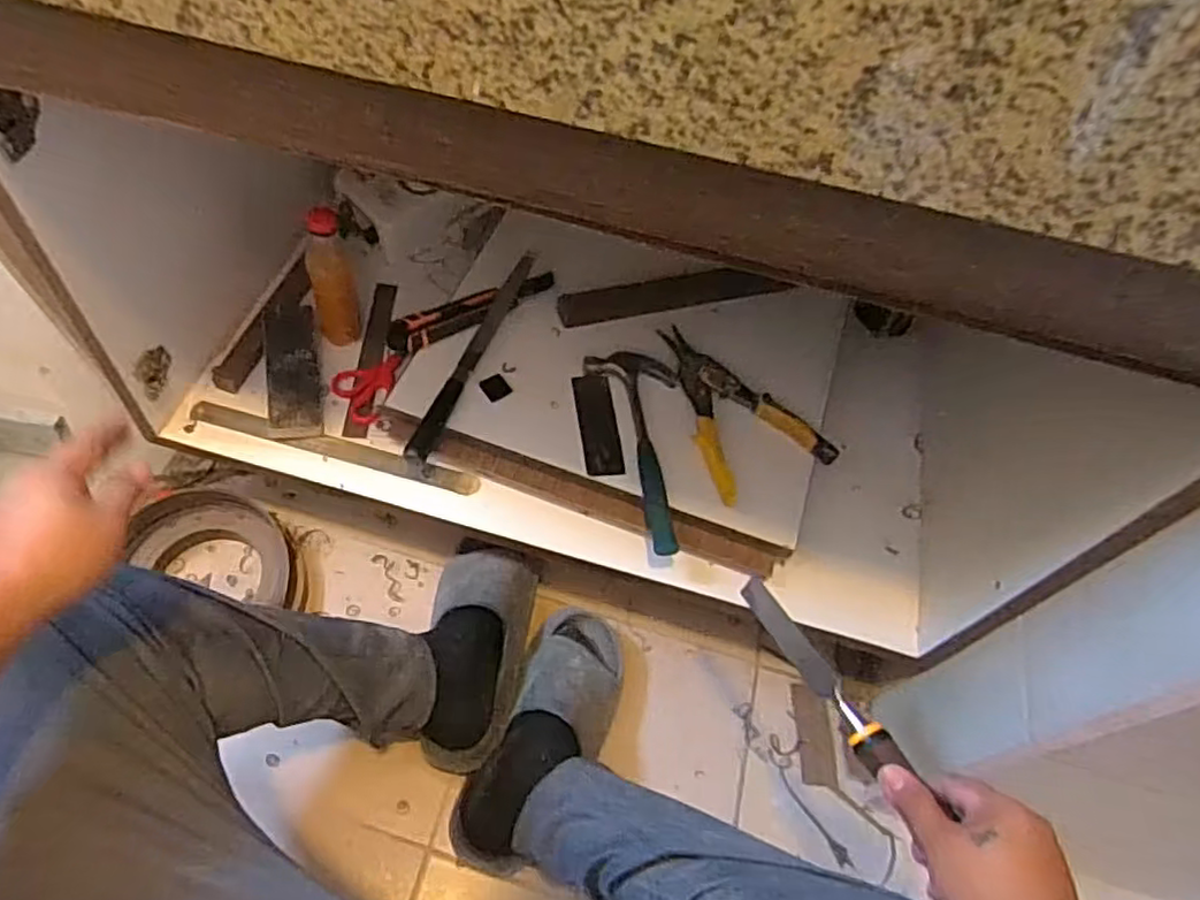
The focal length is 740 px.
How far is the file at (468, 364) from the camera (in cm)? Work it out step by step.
Edges: (533, 254), (410, 461)
Real size ≈ 27.8 cm
Size in pixels = √((533 − 410)² + (461 − 254)²) = 241 px
Depth = focal length × real size / size in pixels = 740 × 27.8 / 241 = 85.4 cm
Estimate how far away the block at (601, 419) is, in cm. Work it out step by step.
Edges: (589, 373), (607, 477)
Real size ≈ 11.9 cm
Size in pixels = √((607 − 589)² + (477 − 373)²) = 106 px
Depth = focal length × real size / size in pixels = 740 × 11.9 / 106 = 83.1 cm
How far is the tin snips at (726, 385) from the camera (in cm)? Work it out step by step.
Edges: (658, 331), (734, 505)
Real size ≈ 21.5 cm
Size in pixels = √((734 − 658)² + (505 − 331)²) = 190 px
Depth = focal length × real size / size in pixels = 740 × 21.5 / 190 = 83.7 cm
